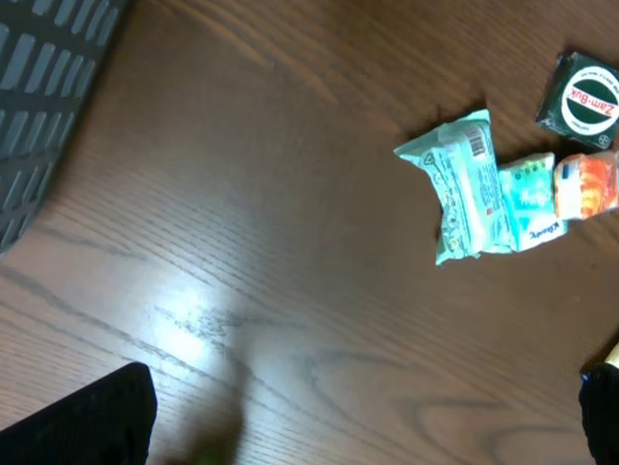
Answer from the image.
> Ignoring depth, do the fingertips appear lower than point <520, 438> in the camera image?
Nope.
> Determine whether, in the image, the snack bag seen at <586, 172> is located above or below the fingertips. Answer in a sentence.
The snack bag seen at <586, 172> appears above the fingertips in the image.
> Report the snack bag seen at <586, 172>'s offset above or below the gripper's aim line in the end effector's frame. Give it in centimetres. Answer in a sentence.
The up/down move of the end effector in its own frame that lines it up with the snack bag seen at <586, 172> is 4.0 cm down.
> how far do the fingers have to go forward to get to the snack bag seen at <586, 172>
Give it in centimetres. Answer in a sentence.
The forward distance from the fingertips along the tool axis to the snack bag seen at <586, 172> is 27.2 cm.
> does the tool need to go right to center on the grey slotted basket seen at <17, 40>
Nope.
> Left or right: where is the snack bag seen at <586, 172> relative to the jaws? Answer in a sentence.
The snack bag seen at <586, 172> lies to the gripper's right.
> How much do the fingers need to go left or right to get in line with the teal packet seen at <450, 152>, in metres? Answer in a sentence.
Seen from the wrist camera, the teal packet seen at <450, 152> is offset from the fingertips by 0.067 m to the right.
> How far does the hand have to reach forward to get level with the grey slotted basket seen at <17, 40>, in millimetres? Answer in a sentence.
Moving straight along its axis, the tool tip reaches the level of the grey slotted basket seen at <17, 40> after 147 mm.
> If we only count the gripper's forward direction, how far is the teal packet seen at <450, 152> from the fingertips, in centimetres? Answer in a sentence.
Along the tool axis, the teal packet seen at <450, 152> sits beyond the tool tip by 26.7 cm.
